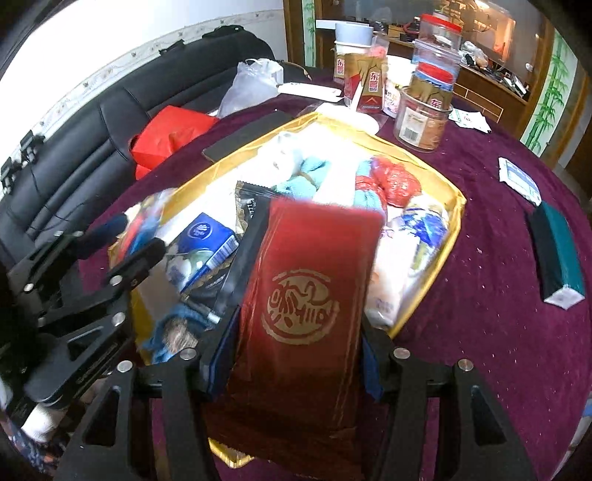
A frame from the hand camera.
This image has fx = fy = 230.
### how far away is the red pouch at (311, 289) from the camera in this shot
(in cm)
10.0cm

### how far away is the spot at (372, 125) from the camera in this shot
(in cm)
32.0cm

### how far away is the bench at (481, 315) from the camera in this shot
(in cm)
16.7cm

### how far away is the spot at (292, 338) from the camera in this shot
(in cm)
9.4cm

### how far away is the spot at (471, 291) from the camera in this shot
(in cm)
18.0cm

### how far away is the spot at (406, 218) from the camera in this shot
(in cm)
19.1cm

